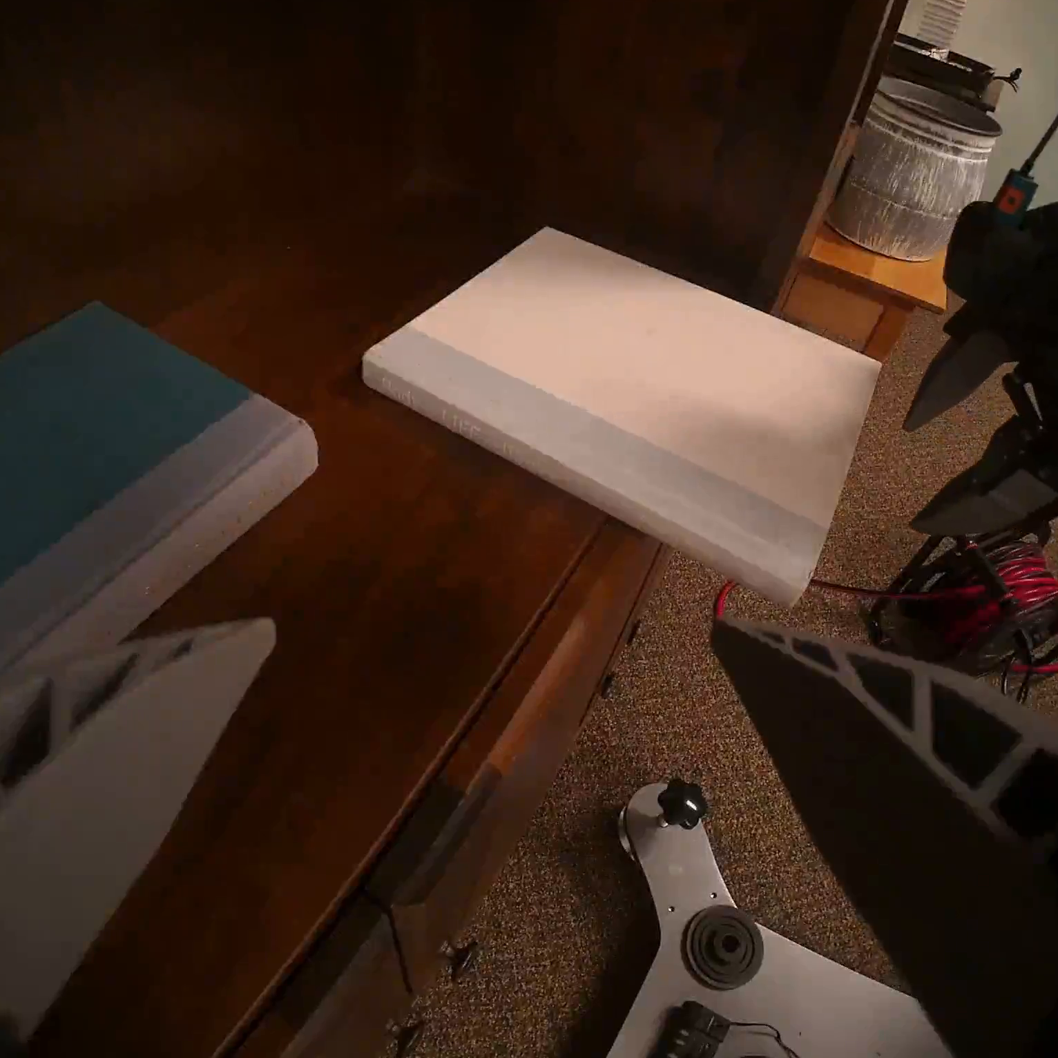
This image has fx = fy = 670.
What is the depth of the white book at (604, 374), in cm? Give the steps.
True span ≈ 23.6 cm
Endpoints: (445, 298), (841, 488)
Apparent span = √((841 − 445)² + (488 − 298)²) = 439 px
Depth = focal length × true span / apparent span = 670 × 23.6 / 439 = 36.0 cm
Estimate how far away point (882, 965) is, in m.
0.781
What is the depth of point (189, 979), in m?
0.172
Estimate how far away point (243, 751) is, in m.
0.223
